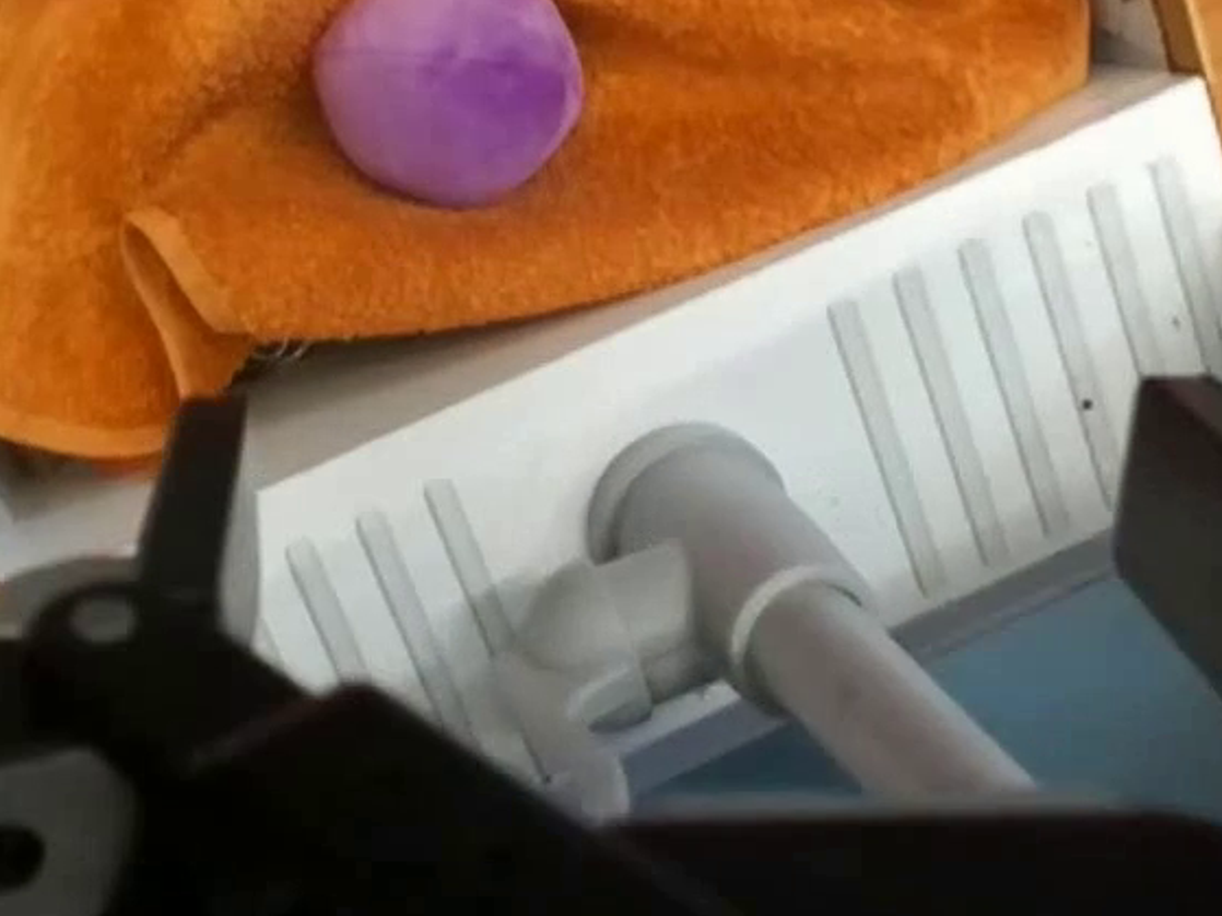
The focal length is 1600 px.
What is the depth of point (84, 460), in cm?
39.6
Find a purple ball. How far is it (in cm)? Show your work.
Position in the image: (455, 81)
Opposite edges: (335, 143), (566, 28)
Span in pixels = sqrt((566 - 335)^2 + (143 - 28)^2) = 258 px
Real span ≈ 6.4 cm
Depth = focal length * real span / span in pixels = 1600 * 6.4 / 258 = 39.7 cm
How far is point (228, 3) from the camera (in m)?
0.38
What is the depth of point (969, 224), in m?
0.39
